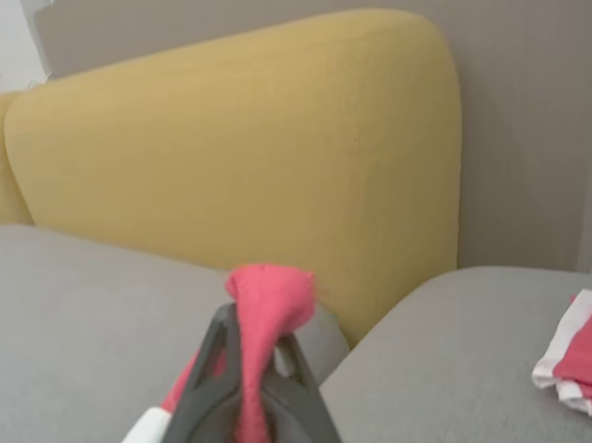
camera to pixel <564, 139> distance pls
Somewhere near 0.740 m.
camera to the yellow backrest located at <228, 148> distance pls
Somewhere near 0.709 m.
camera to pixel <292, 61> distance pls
Somewhere near 0.631 m.
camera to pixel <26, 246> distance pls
Somewhere near 0.967 m.
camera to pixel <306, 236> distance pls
Somewhere near 0.674 m.
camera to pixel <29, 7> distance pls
Somewhere near 1.455 m.
